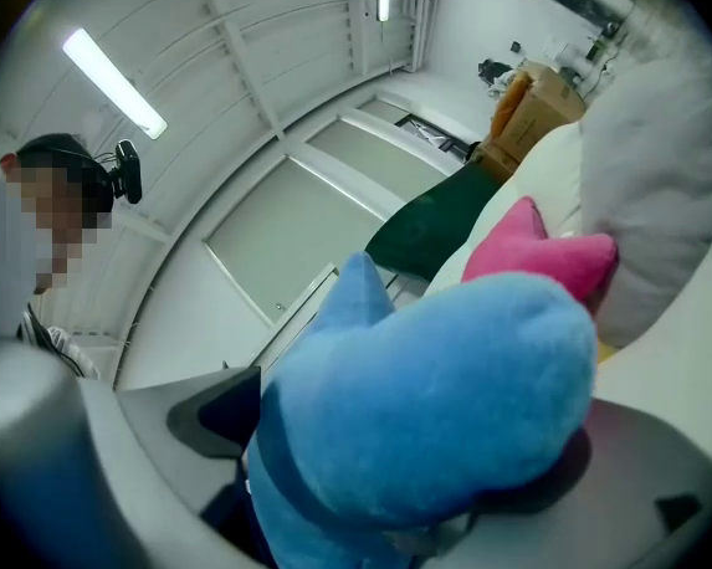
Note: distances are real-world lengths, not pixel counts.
Distance, the spot at pixel (226, 295) to the spot at pixel (380, 256)? Say it as you would aloud. five feet
Of the spot at pixel (451, 182) and the spot at pixel (226, 295), which is a longer way from the camera? the spot at pixel (226, 295)
How far from the spot at pixel (495, 126) is the spot at pixel (246, 158)? Say it as you would aloud. eight feet
Which is farther out, the spot at pixel (430, 144) or the spot at pixel (380, 256)? the spot at pixel (430, 144)
Does the spot at pixel (495, 126) appear closer to the camera than the spot at pixel (246, 158) in this picture? Reply YES or NO. YES
Quick check: how far is the spot at pixel (401, 295) from the spot at pixel (451, 182)? Say it as you would aloud. three feet
